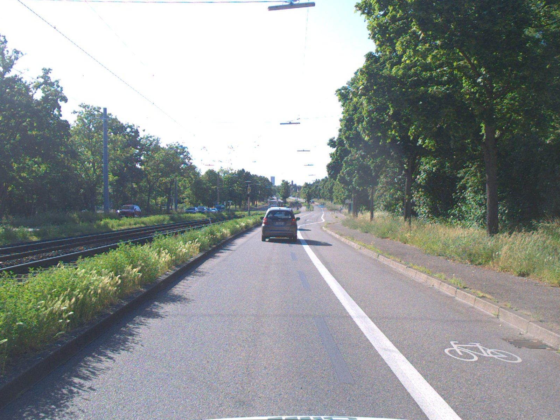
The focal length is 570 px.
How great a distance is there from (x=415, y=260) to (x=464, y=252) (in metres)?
1.35

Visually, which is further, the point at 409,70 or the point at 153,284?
the point at 409,70

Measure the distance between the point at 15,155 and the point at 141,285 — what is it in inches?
1162

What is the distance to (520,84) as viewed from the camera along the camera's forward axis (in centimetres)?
1503

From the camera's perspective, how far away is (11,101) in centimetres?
3387

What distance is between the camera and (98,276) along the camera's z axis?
7758mm

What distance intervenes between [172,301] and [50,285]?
2949 millimetres

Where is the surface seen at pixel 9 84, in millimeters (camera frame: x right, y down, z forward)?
(-16905, -7508, 35375)

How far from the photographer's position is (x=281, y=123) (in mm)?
44598

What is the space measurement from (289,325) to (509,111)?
1135 centimetres

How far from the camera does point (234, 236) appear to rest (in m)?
27.9

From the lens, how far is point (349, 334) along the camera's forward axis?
7.07 metres

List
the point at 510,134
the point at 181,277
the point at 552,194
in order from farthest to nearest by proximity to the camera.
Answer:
the point at 552,194
the point at 510,134
the point at 181,277

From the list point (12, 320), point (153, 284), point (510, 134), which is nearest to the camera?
point (12, 320)

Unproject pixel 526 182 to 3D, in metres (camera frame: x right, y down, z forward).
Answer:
(11.38, -1.21, 26.07)

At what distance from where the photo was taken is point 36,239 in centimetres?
2318

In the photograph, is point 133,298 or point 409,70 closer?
point 133,298

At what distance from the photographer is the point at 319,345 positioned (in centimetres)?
626

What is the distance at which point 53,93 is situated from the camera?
38285 mm

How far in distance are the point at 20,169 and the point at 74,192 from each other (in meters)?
36.5

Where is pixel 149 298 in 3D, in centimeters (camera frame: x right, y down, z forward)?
(-216, 140, 940)

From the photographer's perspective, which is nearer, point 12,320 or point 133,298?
point 12,320

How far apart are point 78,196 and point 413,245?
185ft
